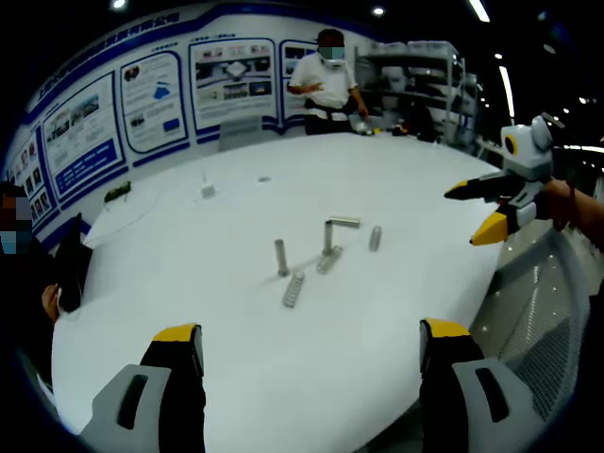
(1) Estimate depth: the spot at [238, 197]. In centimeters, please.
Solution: about 49.1 centimeters
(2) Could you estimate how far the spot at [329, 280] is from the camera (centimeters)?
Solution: about 27.2 centimeters
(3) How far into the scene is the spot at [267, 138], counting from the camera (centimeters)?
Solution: about 220.3 centimeters
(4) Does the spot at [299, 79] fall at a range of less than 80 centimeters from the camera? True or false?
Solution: false
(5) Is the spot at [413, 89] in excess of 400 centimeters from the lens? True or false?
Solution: false
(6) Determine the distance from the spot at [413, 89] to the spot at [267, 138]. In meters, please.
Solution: about 1.919 meters
